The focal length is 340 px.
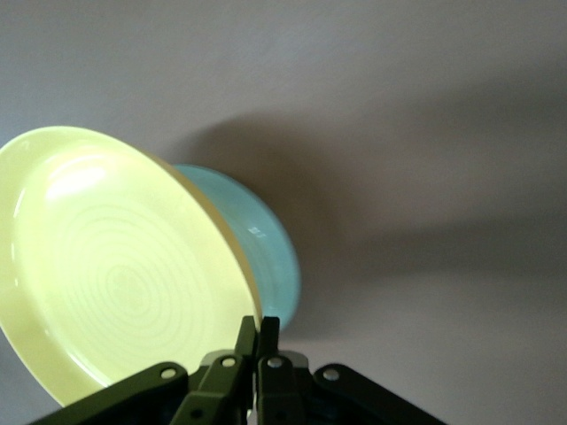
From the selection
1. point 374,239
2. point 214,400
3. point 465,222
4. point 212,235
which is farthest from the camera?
point 374,239

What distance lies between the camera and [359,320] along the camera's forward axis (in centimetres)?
26.3

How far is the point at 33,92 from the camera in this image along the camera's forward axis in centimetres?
28.5

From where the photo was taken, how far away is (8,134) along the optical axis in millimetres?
312

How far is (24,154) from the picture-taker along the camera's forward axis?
17.5 centimetres

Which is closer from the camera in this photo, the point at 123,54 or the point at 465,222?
the point at 465,222

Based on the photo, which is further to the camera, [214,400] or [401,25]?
[401,25]

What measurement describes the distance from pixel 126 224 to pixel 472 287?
217 millimetres

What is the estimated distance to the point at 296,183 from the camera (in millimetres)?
238

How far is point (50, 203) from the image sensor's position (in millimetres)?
195

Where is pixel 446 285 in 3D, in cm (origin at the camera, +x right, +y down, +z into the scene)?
(10.9, 4.8, 23.0)

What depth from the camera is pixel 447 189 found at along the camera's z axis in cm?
20.8

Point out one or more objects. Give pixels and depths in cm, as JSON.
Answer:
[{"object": "yellow plate", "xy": [115, 266], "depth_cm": 19.6}]

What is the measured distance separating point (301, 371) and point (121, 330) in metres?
0.142

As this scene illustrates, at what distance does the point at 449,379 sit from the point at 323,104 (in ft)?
0.727

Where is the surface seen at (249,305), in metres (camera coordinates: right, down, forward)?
(-0.017, 0.043, 0.163)

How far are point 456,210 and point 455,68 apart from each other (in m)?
0.082

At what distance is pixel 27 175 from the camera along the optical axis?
0.188 m
